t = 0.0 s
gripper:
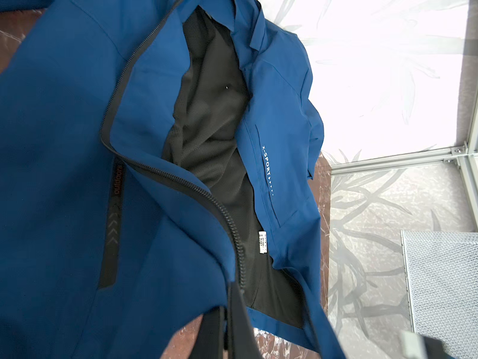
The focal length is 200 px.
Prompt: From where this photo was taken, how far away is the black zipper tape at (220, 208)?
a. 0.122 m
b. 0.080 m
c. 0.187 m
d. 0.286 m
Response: a.

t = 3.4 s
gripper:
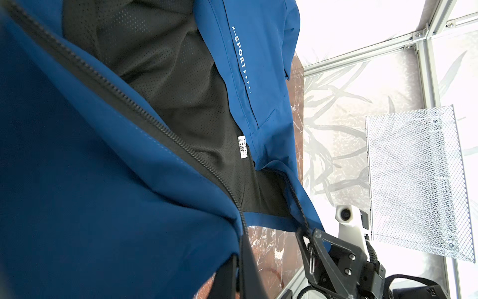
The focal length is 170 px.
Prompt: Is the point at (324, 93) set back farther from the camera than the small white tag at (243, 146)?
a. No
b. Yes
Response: b.

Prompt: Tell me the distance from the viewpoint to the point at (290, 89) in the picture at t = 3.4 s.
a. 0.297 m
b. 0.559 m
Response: b.

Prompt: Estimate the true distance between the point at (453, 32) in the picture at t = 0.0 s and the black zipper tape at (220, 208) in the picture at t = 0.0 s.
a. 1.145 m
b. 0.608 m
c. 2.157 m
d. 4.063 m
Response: b.

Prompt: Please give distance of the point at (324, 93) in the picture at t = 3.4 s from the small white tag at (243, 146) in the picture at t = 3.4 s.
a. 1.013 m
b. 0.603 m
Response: b.

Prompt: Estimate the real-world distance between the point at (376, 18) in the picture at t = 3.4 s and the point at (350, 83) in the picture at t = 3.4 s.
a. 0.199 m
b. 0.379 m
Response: a.

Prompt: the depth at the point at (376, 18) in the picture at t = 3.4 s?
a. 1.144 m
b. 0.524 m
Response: b.

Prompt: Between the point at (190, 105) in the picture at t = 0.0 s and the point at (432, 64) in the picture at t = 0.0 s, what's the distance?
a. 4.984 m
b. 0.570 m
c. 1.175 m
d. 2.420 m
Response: b.

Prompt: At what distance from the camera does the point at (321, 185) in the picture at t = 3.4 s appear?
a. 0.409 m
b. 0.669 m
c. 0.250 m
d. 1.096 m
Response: b.

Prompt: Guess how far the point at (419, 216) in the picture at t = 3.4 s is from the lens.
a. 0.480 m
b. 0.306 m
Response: a.

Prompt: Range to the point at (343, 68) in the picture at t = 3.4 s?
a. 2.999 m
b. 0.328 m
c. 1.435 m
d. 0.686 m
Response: d.

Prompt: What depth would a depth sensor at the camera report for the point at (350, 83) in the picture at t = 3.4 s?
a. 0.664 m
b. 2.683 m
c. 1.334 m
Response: a.

